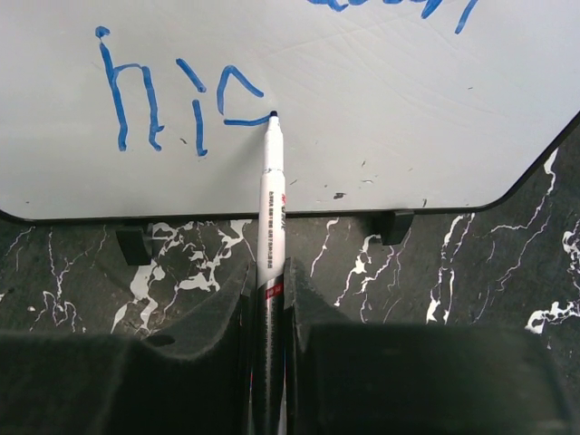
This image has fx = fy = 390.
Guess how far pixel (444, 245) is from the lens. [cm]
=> ~28.5 centimeters.
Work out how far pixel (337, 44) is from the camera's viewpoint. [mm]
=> ~148 millimeters.
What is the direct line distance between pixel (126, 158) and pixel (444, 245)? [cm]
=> ~22.1 centimeters.
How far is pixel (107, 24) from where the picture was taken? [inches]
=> ~5.2 inches.
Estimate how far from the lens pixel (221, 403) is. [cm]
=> ~6.8 centimeters.
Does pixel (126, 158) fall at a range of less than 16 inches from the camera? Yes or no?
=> Yes.
